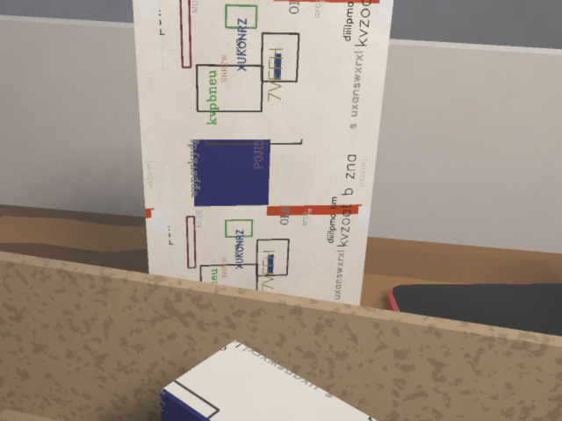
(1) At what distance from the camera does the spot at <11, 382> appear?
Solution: The camera sees the spot at <11, 382> at a depth of 25.5 cm.
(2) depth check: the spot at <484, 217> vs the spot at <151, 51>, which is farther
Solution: Between the spot at <484, 217> and the spot at <151, 51>, the one lying at greater depth is the spot at <484, 217>.
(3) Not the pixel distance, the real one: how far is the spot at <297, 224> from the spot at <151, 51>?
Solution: The 3D distance between the spot at <297, 224> and the spot at <151, 51> comes to 8.2 cm.
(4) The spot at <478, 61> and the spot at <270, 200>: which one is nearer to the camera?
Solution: In the comparison between the spot at <478, 61> and the spot at <270, 200>, the closer to the camera is the spot at <270, 200>.
